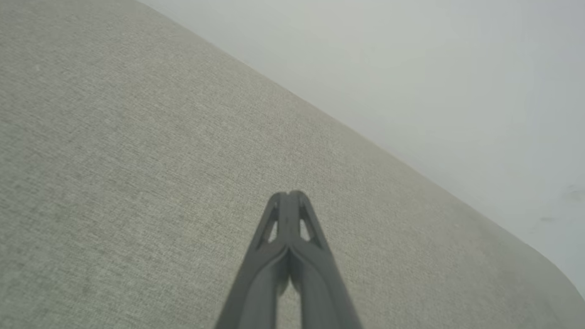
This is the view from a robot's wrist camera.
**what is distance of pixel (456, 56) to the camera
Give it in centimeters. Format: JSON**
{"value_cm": 58.3}

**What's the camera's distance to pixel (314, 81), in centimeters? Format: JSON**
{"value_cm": 64.8}

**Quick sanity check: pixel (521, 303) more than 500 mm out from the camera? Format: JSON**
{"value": false}

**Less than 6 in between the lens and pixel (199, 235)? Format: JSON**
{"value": false}

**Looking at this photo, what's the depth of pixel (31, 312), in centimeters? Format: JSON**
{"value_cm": 14.0}

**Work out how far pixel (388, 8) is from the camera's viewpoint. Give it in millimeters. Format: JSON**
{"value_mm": 559}

